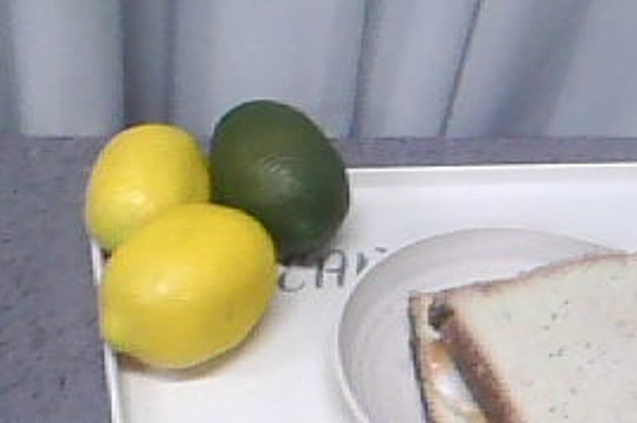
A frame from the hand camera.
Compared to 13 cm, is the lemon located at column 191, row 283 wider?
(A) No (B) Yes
A
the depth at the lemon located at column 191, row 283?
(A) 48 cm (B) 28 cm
A
